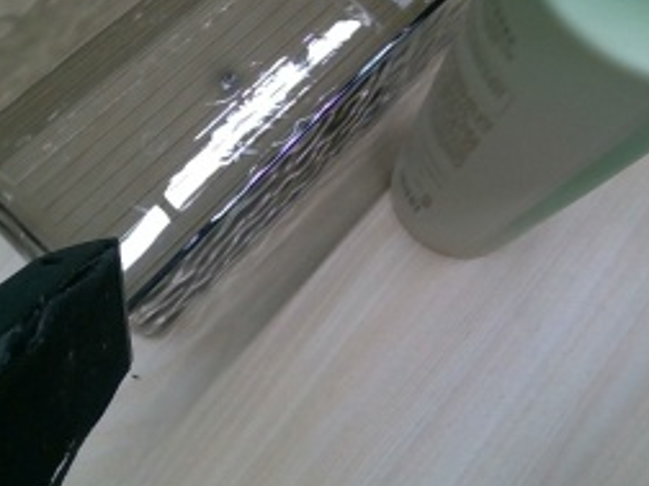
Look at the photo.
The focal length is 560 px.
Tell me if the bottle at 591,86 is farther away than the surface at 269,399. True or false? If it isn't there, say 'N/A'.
false
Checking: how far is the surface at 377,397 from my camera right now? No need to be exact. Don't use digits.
twenty-eight centimetres
